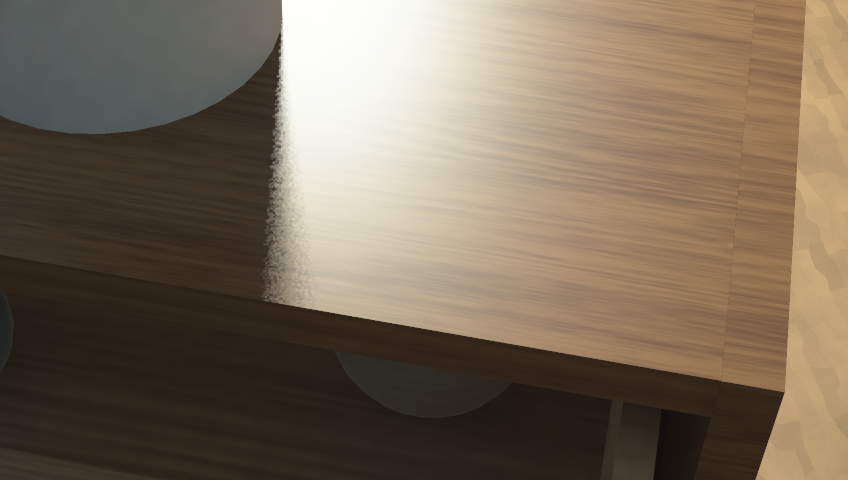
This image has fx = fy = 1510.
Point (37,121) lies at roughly 12.3 in from the camera.
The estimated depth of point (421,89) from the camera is 12.8 in.
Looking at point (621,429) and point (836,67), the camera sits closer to point (621,429).
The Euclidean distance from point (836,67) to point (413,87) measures 25.2 in.
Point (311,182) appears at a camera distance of 12.1 in.
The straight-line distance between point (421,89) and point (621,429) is 3.3 in.
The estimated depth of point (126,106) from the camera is 12.2 in.
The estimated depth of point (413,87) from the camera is 12.8 in.
